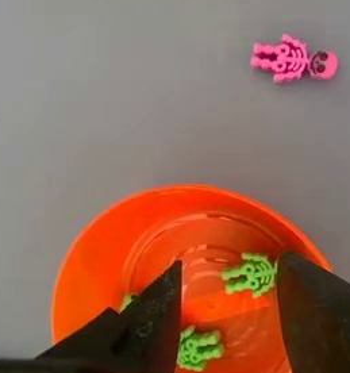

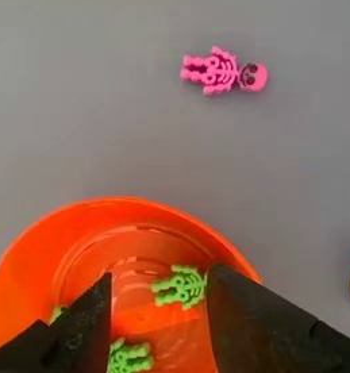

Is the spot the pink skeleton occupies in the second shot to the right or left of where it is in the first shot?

left

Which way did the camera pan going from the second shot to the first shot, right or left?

left

